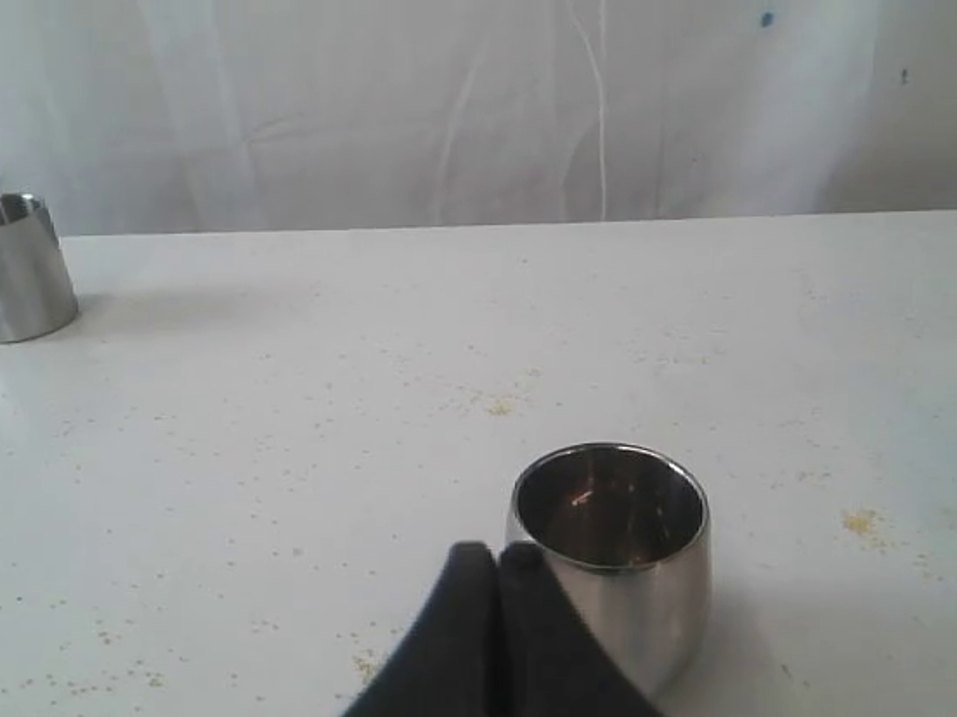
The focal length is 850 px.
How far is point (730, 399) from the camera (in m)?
0.475
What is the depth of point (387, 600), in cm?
35.2
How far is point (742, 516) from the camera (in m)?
0.389
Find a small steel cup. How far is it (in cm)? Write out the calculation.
Pixel: (616, 515)
Edges: (551, 452), (703, 627)
Apparent size = sqrt((703 - 551)**2 + (627 - 452)**2) = 232 px
Actual size ~ 8.2 cm
Depth = focal length * actual size / apparent size = 850 * 8.2 / 232 = 30.0 cm
